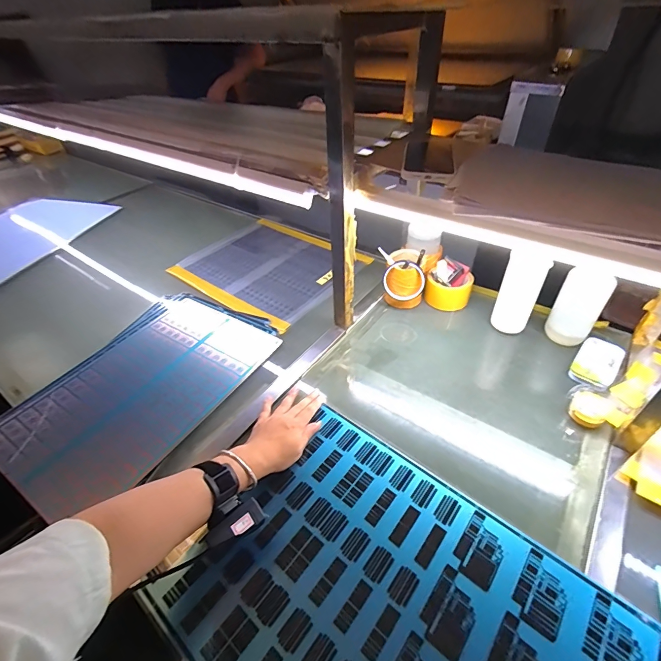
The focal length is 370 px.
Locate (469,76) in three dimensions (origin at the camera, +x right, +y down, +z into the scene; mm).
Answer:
(637, -1164, 1685)

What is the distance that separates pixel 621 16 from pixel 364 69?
1.245 meters

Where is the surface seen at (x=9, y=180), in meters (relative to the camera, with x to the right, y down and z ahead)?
(-1.131, -0.527, 1.294)

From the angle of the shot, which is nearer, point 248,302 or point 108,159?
point 248,302

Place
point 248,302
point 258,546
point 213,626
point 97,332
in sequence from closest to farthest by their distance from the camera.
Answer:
point 213,626, point 258,546, point 248,302, point 97,332

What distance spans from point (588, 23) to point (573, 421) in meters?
1.817

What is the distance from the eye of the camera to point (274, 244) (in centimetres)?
103.0

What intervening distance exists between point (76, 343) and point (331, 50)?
99.5 centimetres

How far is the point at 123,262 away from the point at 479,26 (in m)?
1.718

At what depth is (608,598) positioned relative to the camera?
1.374 feet

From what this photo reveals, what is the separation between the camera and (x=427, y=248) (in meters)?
0.822

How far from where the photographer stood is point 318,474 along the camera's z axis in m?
0.537

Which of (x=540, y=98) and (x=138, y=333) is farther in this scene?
(x=540, y=98)

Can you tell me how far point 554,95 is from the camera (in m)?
1.198

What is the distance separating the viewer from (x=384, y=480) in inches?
20.77

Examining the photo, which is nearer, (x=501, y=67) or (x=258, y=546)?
(x=258, y=546)

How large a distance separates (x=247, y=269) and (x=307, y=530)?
0.652m

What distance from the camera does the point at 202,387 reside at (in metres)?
0.652

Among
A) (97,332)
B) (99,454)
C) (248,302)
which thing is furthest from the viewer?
(97,332)

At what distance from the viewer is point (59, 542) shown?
0.962ft

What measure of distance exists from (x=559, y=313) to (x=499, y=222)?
321mm

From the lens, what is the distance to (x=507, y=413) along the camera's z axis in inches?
24.06

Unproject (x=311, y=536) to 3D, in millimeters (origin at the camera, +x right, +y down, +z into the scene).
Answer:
(-25, 267, 476)
